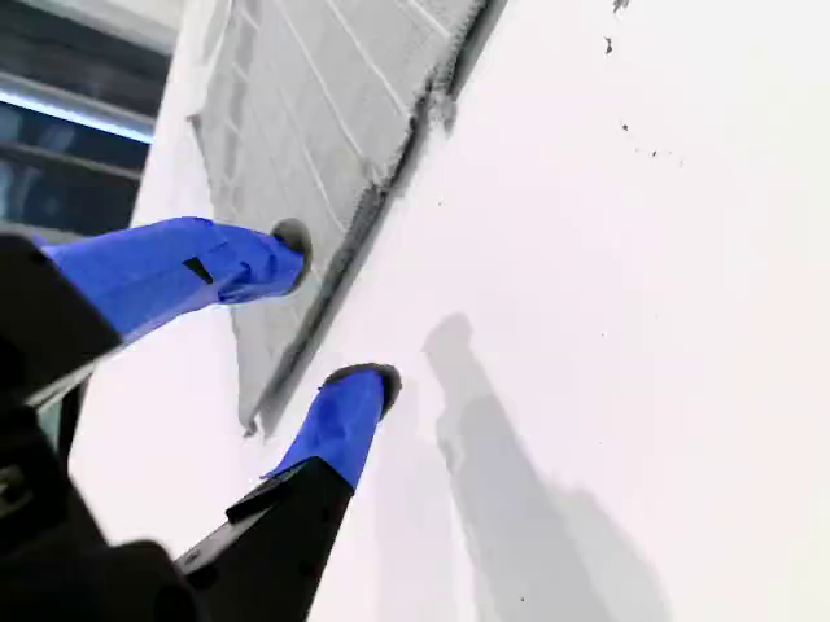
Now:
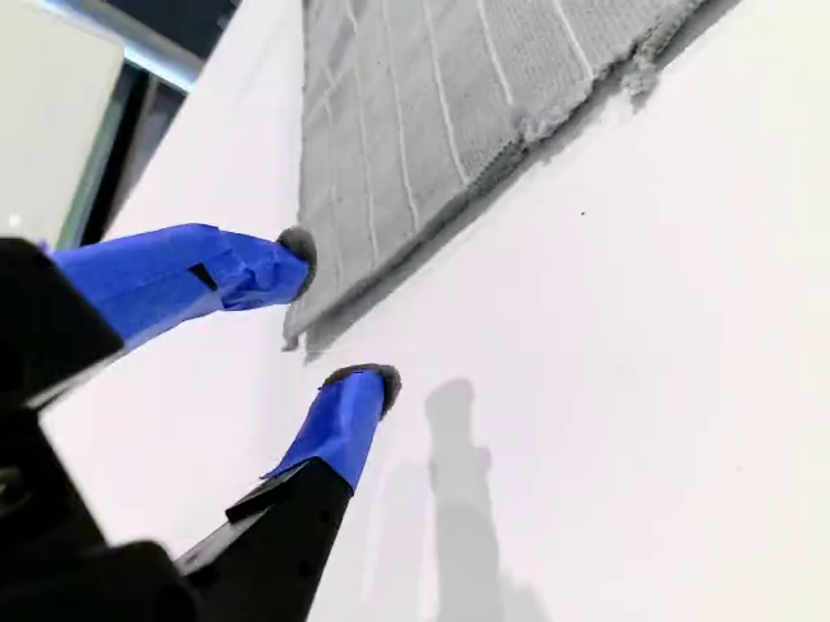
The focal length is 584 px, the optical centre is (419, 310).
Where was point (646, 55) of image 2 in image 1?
[439, 89]
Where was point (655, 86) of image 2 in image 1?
[456, 111]
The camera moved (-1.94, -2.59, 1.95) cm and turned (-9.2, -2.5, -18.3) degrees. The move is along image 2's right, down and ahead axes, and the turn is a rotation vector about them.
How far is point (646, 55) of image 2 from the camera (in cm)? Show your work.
Match in image 1: (439, 89)
Lens distortion: small
Without the rotation = (439, 89) rotated by (9.2, 2.5, 18.3) degrees = (557, -2)
Disparity in x = 557 - 646 = -89 px
Pixels from centre = 557 - 419 = 138 px
Depth = (focal length * move right - pixels from centre * move ahead) / disparity = (584 * (-1.94) - 138 * 1.95) / (-89) = (-1132.96 - 269.1) / (-89) = -1402.06 / (-89) = 15.8 cm
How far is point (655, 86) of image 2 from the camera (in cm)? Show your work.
Match in image 1: (456, 111)
Lens distortion: small
Without the rotation = (456, 111) rotated by (9.2, 2.5, 18.3) degrees = (566, 28)
Disparity in x = 566 - 655 = -89 px
Pixels from centre = 566 - 419 = 147 px
Depth = (focal length * move right - pixels from centre * move ahead) / disparity = (584 * (-1.94) - 147 * 1.95) / (-89) = (-1132.96 - 286.65) / (-89) = -1419.61 / (-89) = 16.0 cm
